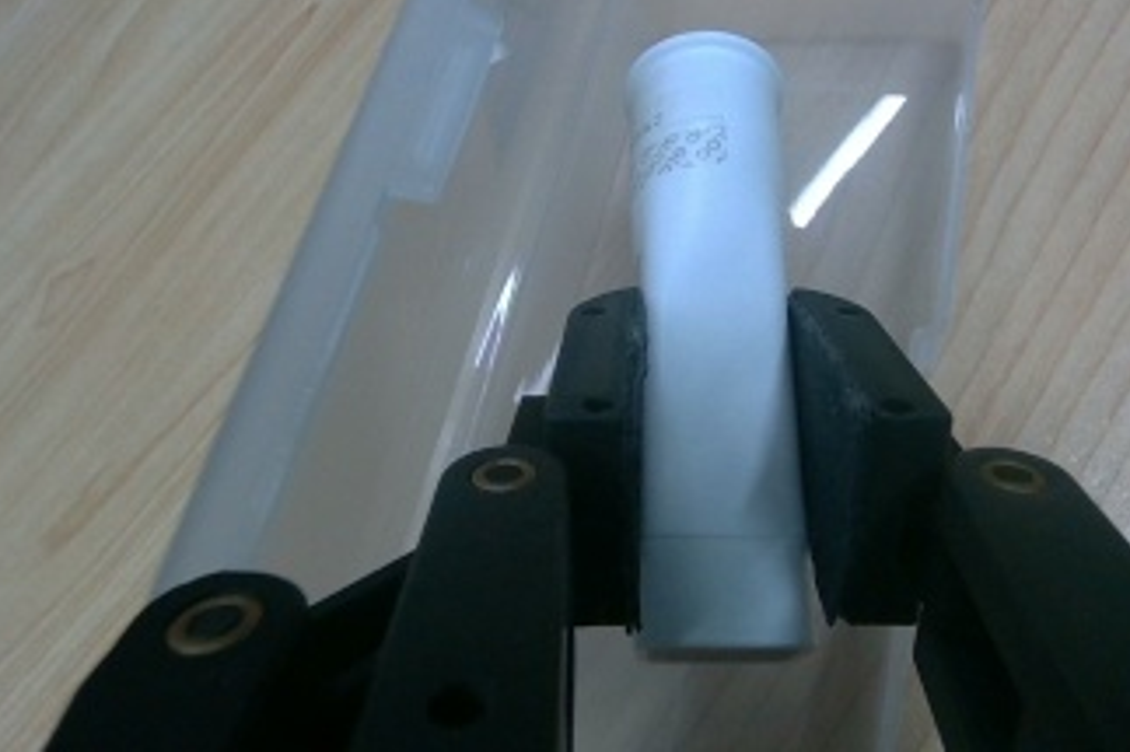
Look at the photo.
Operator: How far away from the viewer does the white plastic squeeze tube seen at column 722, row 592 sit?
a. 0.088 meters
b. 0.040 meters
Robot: a. 0.088 meters
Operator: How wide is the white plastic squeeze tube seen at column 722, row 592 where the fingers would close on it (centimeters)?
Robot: 1.8 centimeters
